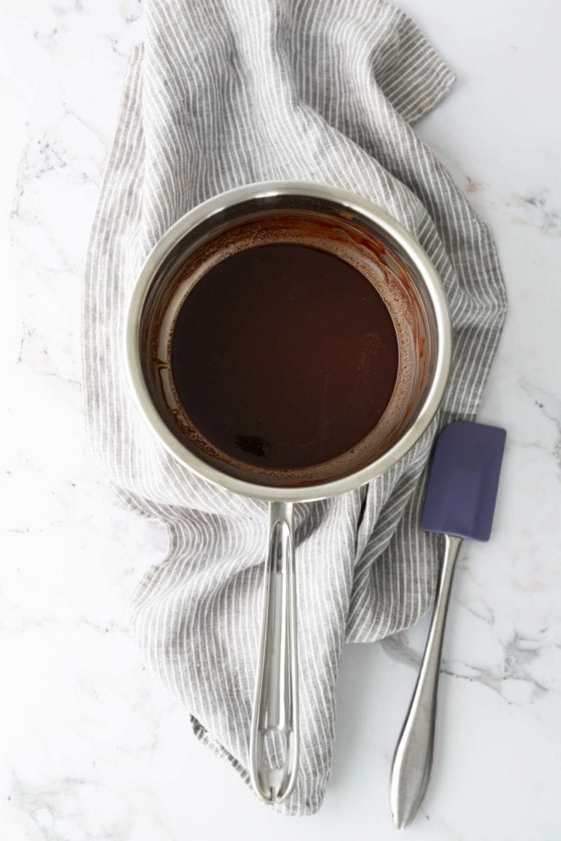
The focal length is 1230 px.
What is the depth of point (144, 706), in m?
0.849
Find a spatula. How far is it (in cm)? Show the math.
Position in the image: (457, 522)
Endpoints: (399, 829), (474, 425)
Apparent size = √((474 − 399)² + (829 − 425)²) = 411 px
Real size ≈ 27.3 cm
Distance = focal length × real size / apparent size = 1230 × 27.3 / 411 = 81.7 cm
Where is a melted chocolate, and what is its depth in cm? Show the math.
Position in the image: (283, 356)
Endpoints: (177, 318), (391, 393)
Apparent size = √((391 − 177)² + (393 − 318)²) = 227 px
Real size ≈ 13.5 cm
Distance = focal length × real size / apparent size = 1230 × 13.5 / 227 = 73.1 cm
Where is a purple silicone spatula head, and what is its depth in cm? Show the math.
Position in the image: (464, 480)
Endpoints: (452, 534), (477, 423)
Apparent size = √((477 − 452)² + (534 − 423)²) = 114 px
Real size ≈ 7.5 cm
Distance = focal length × real size / apparent size = 1230 × 7.5 / 114 = 80.9 cm
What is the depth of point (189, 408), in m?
0.732
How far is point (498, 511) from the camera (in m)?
0.832
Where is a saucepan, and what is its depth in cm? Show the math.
Position in the image: (382, 451)
Endpoints: (269, 800), (310, 186)
Apparent size = √((310 − 269)² + (800 − 186)²) = 615 px
Real size ≈ 35.8 cm
Distance = focal length × real size / apparent size = 1230 × 35.8 / 615 = 71.6 cm
